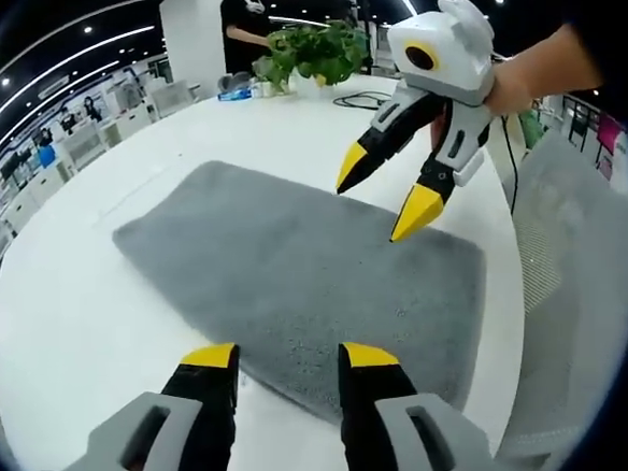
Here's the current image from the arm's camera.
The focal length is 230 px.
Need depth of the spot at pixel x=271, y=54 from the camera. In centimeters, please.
59.3cm
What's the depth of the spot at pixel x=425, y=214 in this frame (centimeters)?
14.0cm
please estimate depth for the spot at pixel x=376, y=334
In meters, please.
0.143m
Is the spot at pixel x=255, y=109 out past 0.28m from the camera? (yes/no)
yes
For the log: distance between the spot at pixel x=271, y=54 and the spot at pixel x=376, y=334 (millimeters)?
847mm
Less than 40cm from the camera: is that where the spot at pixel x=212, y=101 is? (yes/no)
no
